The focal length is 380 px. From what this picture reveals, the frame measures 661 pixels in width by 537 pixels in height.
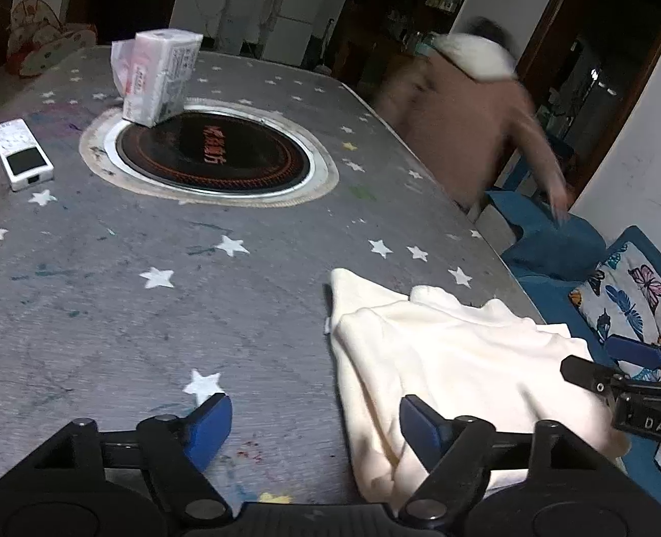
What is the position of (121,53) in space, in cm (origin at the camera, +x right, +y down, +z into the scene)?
(-24.8, -27.2, 35.7)

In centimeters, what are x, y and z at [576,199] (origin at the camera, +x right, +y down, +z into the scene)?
(128.9, -39.3, 166.6)

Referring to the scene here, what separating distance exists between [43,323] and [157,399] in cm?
9.1

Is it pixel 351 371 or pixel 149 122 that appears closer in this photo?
pixel 351 371

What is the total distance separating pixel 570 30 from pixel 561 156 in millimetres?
1350

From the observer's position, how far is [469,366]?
0.25m

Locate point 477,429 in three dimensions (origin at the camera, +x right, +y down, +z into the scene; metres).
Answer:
(0.039, 0.042, 0.088)

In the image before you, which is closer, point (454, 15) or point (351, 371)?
point (351, 371)

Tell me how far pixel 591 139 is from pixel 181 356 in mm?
3956

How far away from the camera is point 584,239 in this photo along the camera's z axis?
1.21 m

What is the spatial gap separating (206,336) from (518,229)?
1.12 metres

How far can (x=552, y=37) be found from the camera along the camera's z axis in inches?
68.49

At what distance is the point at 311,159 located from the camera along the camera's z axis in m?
0.47

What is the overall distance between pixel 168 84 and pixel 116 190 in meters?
0.19

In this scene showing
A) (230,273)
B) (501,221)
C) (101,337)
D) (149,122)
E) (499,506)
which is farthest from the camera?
(501,221)

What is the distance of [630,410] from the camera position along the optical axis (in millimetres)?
150

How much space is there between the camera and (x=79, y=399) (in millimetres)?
157

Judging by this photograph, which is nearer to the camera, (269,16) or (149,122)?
(149,122)

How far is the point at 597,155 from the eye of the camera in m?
1.54

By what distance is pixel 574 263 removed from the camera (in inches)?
49.23

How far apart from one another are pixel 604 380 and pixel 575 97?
3.93 metres

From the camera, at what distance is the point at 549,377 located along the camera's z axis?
0.868ft

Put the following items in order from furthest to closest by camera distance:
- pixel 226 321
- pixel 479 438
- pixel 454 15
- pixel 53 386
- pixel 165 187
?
pixel 454 15, pixel 165 187, pixel 226 321, pixel 53 386, pixel 479 438
